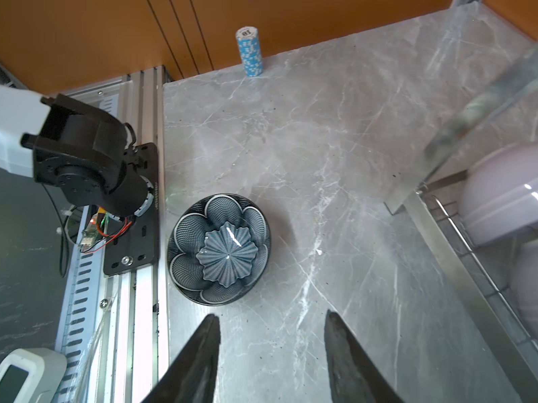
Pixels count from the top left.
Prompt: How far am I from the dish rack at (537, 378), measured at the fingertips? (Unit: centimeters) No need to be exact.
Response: Roughly 22 centimeters.

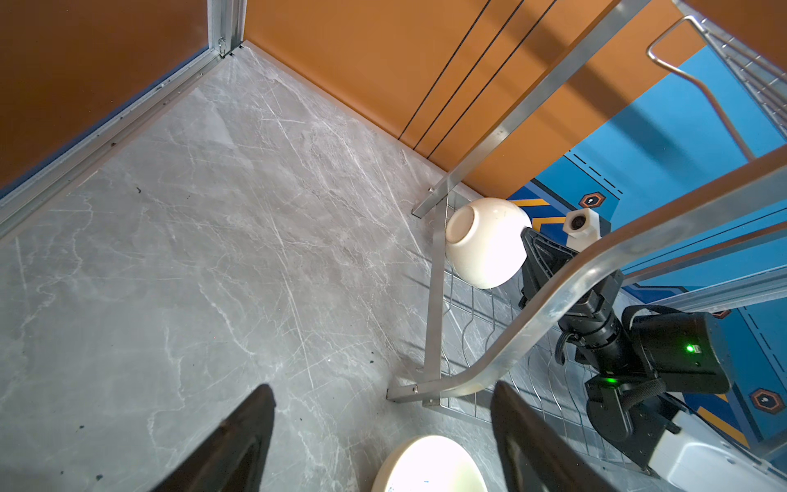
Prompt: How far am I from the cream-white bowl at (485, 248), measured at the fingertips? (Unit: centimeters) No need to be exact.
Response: Roughly 27 centimeters.

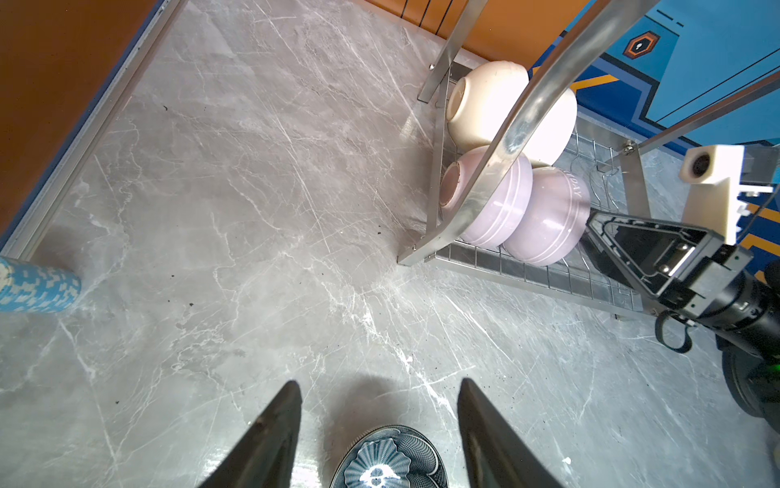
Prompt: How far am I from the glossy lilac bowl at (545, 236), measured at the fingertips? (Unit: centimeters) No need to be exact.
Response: Roughly 27 centimeters.

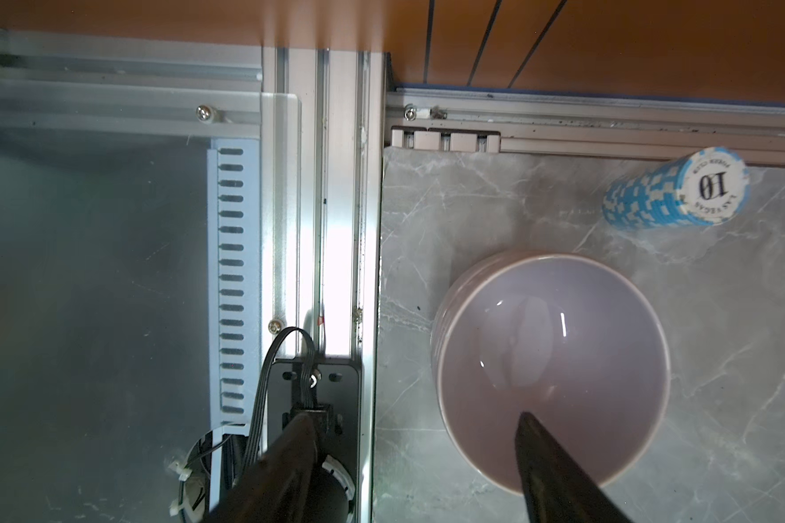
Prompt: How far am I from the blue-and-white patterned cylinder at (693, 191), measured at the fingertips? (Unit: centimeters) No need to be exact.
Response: Roughly 18 centimeters.

